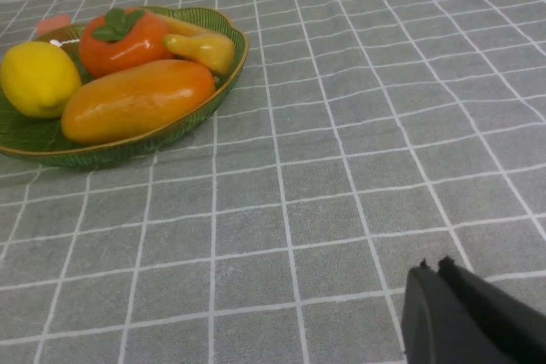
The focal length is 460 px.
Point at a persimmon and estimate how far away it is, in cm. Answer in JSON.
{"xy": [122, 37], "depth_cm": 38.9}
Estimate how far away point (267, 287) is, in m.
0.261
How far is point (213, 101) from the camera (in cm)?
35.0
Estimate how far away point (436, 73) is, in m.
0.392
